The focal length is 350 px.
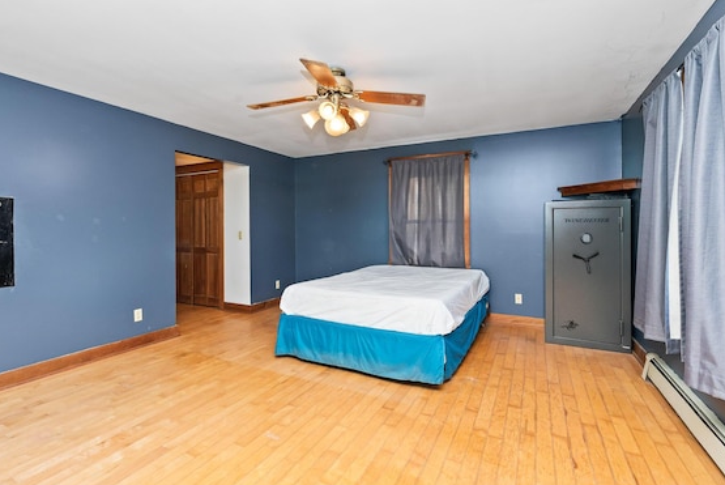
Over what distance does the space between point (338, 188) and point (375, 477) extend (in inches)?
169

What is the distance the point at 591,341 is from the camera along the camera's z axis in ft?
11.4

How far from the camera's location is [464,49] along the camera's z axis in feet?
7.59

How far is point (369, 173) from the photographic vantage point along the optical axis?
5.26 meters

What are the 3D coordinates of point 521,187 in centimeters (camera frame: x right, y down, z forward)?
(199, -69, 431)

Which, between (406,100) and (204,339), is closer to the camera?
(406,100)

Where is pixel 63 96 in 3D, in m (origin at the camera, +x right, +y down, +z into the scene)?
(-2.62, -1.28, 3.00)

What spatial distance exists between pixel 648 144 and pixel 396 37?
81.8 inches

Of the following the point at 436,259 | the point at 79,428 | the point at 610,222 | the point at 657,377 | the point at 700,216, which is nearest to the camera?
the point at 700,216

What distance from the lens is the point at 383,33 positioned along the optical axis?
2.10 metres

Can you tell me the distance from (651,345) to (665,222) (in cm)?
117

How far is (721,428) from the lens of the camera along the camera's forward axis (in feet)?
5.76

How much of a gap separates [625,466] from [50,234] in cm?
431

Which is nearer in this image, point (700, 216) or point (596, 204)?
point (700, 216)

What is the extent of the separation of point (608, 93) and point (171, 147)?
446 cm

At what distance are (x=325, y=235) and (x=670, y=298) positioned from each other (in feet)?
14.1

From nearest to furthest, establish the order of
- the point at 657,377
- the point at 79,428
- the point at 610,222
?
the point at 79,428
the point at 657,377
the point at 610,222

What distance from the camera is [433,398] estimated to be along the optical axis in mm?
2509

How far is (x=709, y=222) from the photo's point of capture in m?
1.68

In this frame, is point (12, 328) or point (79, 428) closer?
point (79, 428)

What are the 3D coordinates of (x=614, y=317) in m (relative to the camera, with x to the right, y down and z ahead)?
(2.45, 0.72, 3.38)

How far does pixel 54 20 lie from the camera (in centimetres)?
197

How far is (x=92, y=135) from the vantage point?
3.21m
